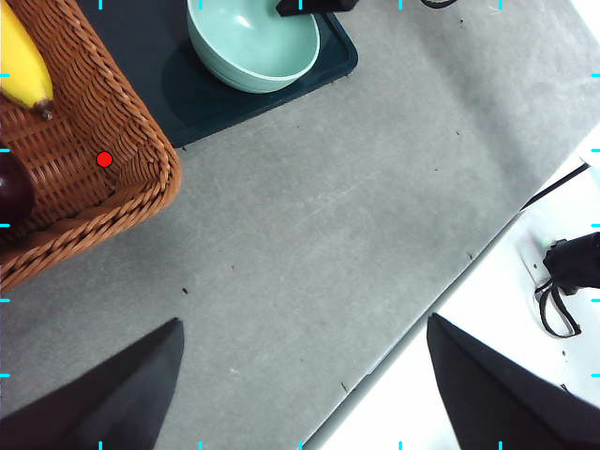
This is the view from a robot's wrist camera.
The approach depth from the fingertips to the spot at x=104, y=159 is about 0.211 m.
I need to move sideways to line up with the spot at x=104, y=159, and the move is 0.152 m to the left.
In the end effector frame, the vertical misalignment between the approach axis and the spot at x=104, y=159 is 0.005 m up.
